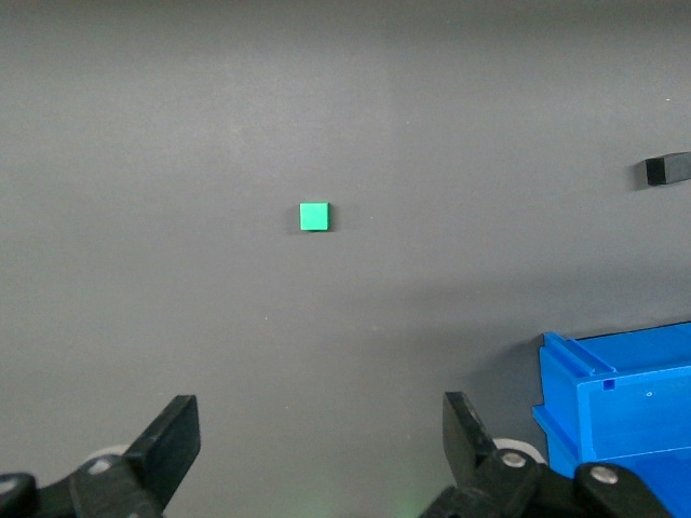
Would you say the point at column 418, row 85 sits under 100 cm away from the camera? Answer yes or no.
Answer: Yes
Estimate the camera's range to the point at column 341, row 339.
Answer: 61.9 cm
Work out how far the point at column 344, row 169 is from the camera's viewpoint.
Answer: 57.3 cm
Camera distance of the point at column 471, row 230?
Answer: 58.5 cm
distance camera the point at column 375, row 193
Answer: 57.8 cm
